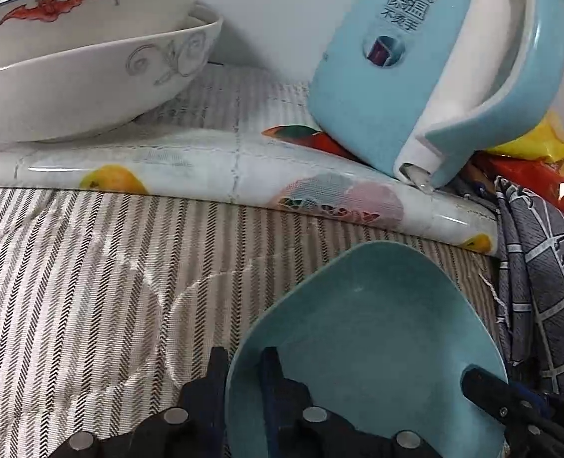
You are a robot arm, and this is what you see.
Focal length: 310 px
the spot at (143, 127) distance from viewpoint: 6.9in
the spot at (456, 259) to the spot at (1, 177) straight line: 12.1in
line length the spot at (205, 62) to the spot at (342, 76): 3.6in
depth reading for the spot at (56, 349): 3.8in
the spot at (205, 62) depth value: 6.5in
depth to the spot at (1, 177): 4.6in
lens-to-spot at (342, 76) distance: 7.6in
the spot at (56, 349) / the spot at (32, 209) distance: 3.3in
